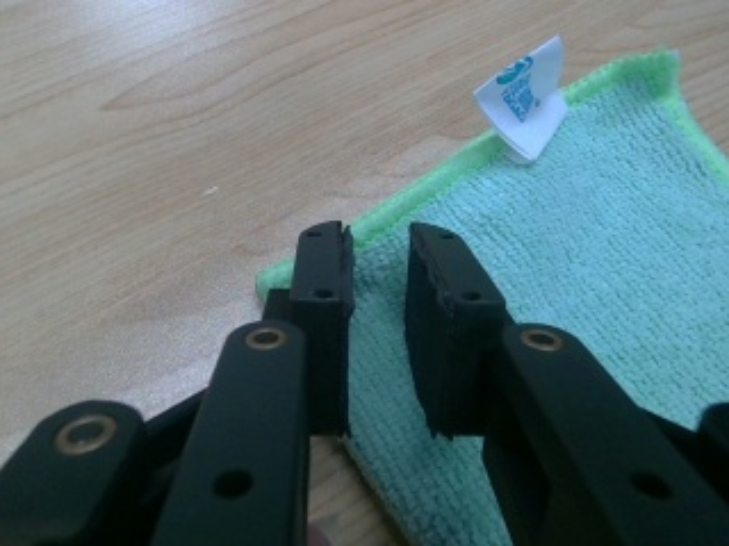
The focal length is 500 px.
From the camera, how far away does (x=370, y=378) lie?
0.10 meters

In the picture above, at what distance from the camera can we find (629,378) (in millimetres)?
101

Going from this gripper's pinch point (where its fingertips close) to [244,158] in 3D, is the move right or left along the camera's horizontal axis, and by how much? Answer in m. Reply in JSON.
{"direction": "left", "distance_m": 0.036}

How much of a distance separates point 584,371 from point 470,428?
22 millimetres

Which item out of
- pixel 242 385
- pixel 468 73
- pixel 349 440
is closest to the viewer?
pixel 242 385

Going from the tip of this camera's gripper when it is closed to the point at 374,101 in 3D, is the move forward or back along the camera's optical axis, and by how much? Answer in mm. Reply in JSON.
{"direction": "forward", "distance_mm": 25}

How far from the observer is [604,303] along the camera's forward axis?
0.11 m

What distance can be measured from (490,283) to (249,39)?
0.11m

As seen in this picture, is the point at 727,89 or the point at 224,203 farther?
the point at 727,89

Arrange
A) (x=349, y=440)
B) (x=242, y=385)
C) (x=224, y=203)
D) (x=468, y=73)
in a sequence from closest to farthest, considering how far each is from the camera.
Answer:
(x=242, y=385) → (x=349, y=440) → (x=224, y=203) → (x=468, y=73)

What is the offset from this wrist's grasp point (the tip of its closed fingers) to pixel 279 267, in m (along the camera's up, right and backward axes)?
(0.009, -0.025, -0.001)

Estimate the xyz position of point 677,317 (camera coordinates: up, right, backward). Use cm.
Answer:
(-0.9, 6.6, -10.7)

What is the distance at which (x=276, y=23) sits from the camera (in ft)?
0.48

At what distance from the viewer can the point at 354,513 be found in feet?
0.31

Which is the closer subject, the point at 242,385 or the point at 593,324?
the point at 242,385

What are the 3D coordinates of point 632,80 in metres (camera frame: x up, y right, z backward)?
(0.051, 0.070, -0.132)

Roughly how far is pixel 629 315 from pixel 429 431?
5.0 cm

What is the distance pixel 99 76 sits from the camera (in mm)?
131

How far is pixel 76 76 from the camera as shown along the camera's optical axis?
0.13 meters

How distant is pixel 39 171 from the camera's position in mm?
118

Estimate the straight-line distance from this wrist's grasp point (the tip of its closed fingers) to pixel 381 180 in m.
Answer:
0.04

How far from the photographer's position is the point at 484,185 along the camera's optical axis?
116 millimetres

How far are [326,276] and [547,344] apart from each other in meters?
0.04

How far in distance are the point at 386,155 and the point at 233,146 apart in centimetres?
4.0

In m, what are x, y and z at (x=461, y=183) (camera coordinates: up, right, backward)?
(0.021, 0.022, -0.117)

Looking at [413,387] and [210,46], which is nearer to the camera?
[413,387]

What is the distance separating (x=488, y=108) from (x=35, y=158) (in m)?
0.11
